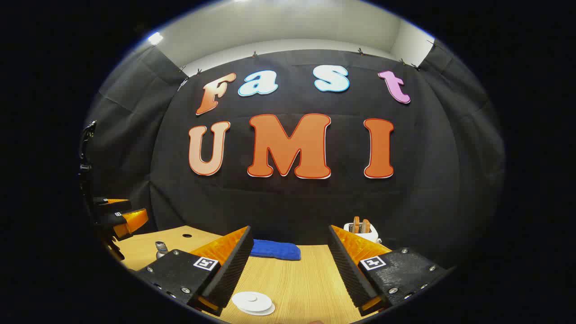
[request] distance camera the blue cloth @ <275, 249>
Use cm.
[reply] approximately 53.9 centimeters
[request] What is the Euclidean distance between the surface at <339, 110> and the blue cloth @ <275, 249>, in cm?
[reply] approximately 76.7 centimeters
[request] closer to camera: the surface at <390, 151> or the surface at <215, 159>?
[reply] the surface at <390, 151>
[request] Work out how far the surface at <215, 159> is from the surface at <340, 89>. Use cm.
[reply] approximately 74.6 centimeters
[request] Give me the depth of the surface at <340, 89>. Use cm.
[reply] approximately 59.8 centimeters
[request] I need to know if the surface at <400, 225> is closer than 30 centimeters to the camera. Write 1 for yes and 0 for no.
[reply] 0
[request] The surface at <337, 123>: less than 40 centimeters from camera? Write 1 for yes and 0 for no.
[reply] 0
